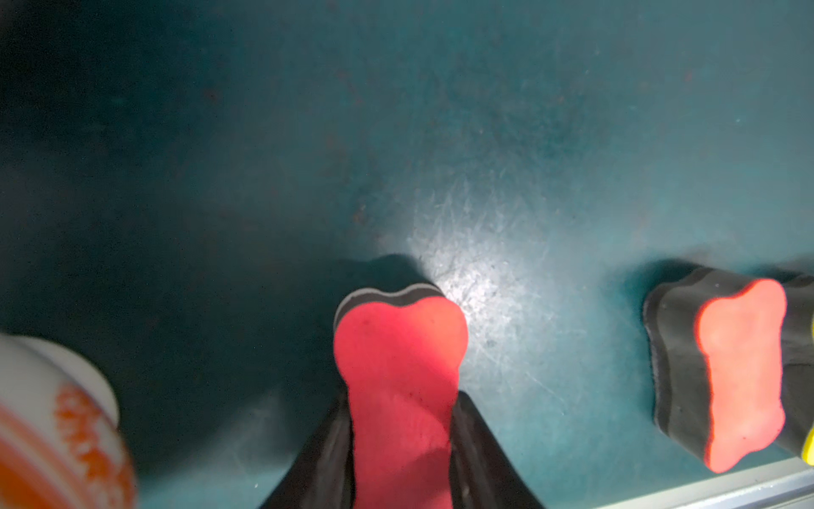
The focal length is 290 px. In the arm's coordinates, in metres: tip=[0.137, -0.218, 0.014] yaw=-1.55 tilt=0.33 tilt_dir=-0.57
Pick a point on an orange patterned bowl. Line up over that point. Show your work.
Orange patterned bowl: pixel (66, 465)
Where the gripper would land: (403, 407)
Error right in the image ≈ -0.070 m
Error up in the image ≈ 0.019 m (measured in the arm's xy plane; from this camera angle, the point appears below the landing spot)
Image right, in the arm's axes = (cos(yaw), sin(yaw)) = (cos(-1.55), sin(-1.55)) = (0.021, -1.000)
Image up, in the arm's axes = (-sin(yaw), cos(yaw)) = (1.000, 0.021)
Move = error right * image right + error up * image up = -0.070 * (0.021, -1.000) + 0.019 * (1.000, 0.021) = (0.018, 0.070) m
New position = tip + move = (0.137, -0.218) + (0.018, 0.070) = (0.155, -0.148) m
Distance to move = sqrt(0.018^2 + 0.070^2) = 0.072 m
Lined up before the move (within 0.02 m)? 0.072 >= 0.02, so no
